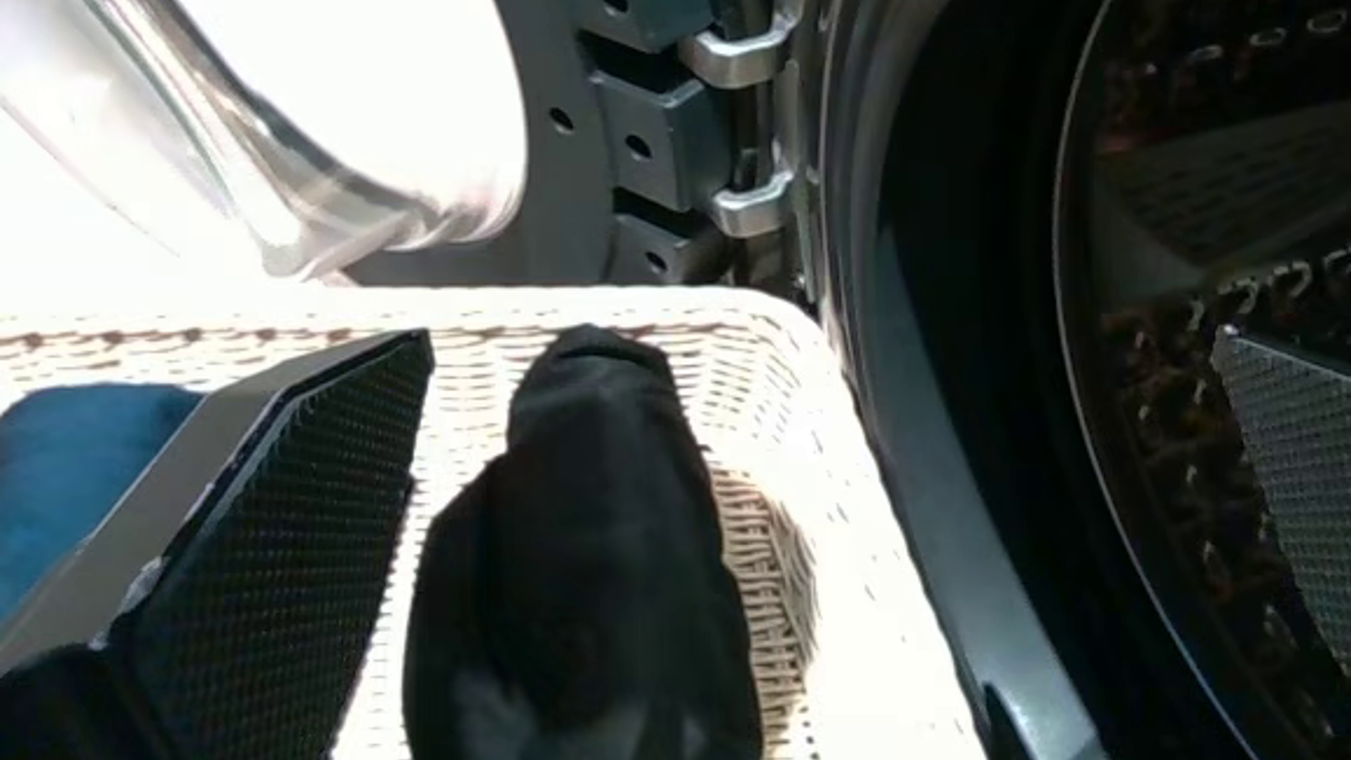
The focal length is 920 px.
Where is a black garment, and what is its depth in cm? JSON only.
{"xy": [583, 578], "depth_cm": 27.7}
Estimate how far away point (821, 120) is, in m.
0.290
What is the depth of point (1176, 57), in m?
0.396
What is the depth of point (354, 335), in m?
0.328
